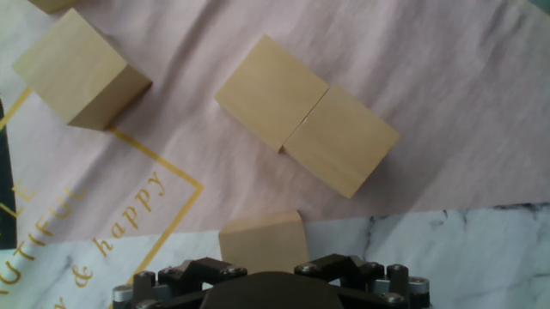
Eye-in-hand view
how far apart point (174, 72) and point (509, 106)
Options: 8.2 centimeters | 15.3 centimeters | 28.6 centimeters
28.6 centimeters

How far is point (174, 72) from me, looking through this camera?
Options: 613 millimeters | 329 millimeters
329 millimeters

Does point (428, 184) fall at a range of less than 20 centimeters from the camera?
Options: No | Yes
No

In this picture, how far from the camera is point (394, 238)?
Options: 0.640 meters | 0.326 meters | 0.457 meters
0.326 meters

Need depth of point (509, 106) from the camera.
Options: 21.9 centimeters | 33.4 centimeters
33.4 centimeters

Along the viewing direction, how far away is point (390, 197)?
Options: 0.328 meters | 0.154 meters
0.328 meters

